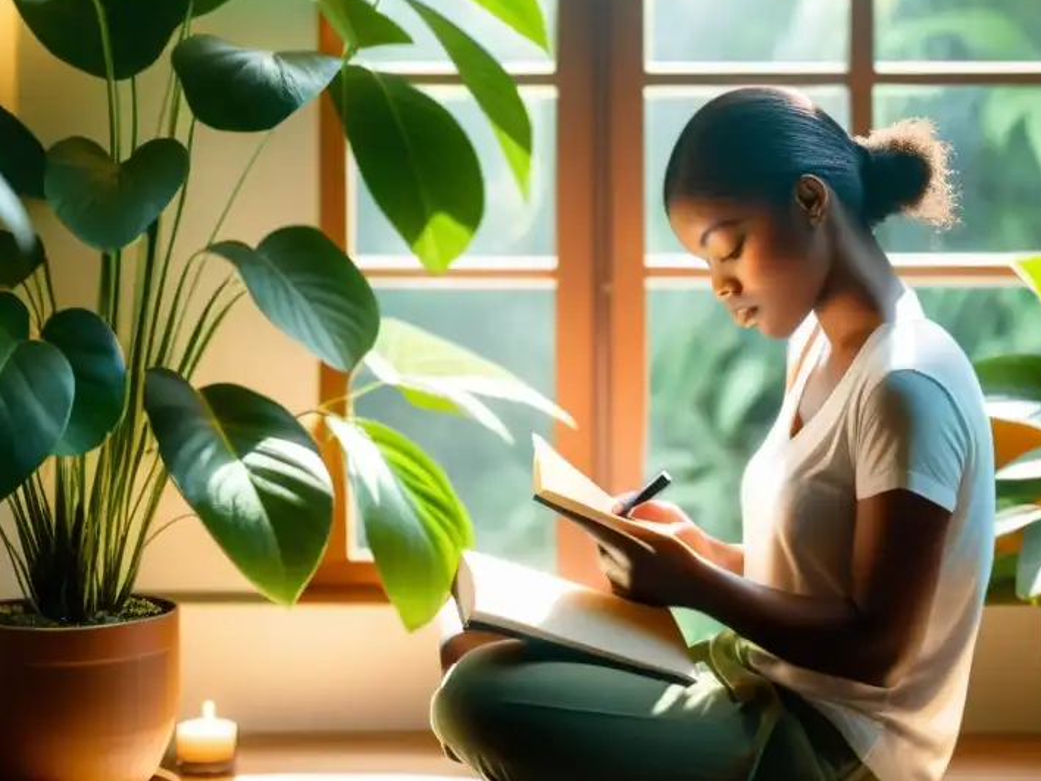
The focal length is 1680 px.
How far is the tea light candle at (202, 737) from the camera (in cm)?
236.3
